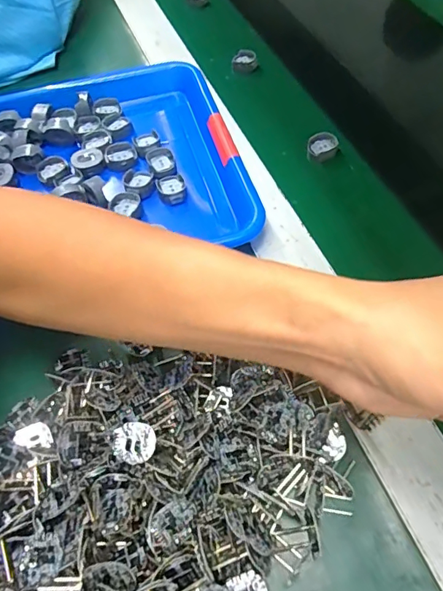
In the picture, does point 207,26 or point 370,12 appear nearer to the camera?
point 207,26

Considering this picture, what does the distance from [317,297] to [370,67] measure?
130.9 centimetres

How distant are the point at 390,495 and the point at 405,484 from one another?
0.44 inches

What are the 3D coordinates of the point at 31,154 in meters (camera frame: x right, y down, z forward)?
(-0.172, -0.129, 0.428)

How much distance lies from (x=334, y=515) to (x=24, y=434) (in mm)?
195

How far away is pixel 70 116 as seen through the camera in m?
0.472

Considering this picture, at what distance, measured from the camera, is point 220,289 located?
22.5 cm

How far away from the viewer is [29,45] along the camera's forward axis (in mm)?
520

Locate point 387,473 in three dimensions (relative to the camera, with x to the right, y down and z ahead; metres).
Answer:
(0.100, 0.106, 0.293)

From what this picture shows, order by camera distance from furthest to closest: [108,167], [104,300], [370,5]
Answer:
[370,5] > [108,167] > [104,300]

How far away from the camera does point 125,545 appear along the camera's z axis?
26.7 centimetres

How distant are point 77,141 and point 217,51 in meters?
0.225

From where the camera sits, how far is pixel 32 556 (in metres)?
0.259

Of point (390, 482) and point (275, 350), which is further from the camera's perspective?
point (390, 482)

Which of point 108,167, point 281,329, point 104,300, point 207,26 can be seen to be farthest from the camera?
point 207,26

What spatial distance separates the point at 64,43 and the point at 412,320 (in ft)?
1.793

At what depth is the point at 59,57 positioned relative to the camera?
1.777ft

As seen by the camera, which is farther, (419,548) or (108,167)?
(108,167)

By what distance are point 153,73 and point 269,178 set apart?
0.589 feet

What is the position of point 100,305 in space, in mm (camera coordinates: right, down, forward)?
(-62, 4, 246)

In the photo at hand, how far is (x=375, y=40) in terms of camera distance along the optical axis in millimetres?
1226

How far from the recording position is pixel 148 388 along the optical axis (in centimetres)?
31.3

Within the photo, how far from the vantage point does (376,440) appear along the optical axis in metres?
0.302
